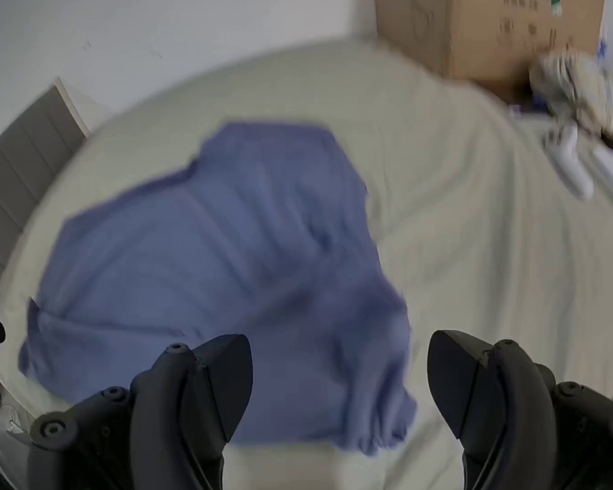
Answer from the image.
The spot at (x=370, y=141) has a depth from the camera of 0.445 m.
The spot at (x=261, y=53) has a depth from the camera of 0.880 m.
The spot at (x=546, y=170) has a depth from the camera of 0.302 m.
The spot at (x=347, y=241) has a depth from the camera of 0.329 m.
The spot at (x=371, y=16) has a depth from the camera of 0.757 m.
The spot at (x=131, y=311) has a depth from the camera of 0.337 m.
